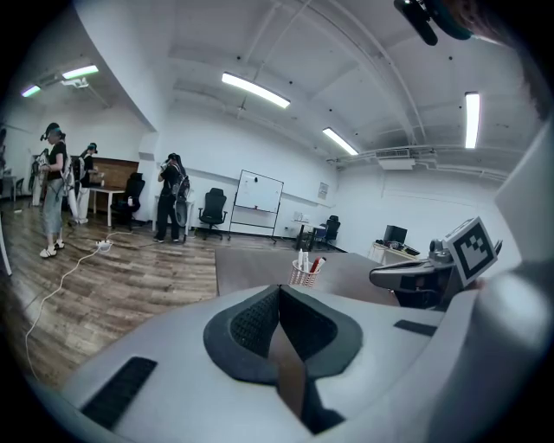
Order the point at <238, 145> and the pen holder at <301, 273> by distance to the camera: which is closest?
pen holder at <301, 273>
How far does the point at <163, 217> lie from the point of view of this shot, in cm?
183.6
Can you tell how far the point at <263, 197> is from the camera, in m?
3.460
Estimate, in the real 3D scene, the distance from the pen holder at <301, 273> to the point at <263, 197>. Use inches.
127.7
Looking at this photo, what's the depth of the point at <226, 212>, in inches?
118.4
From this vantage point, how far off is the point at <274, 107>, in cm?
255.5
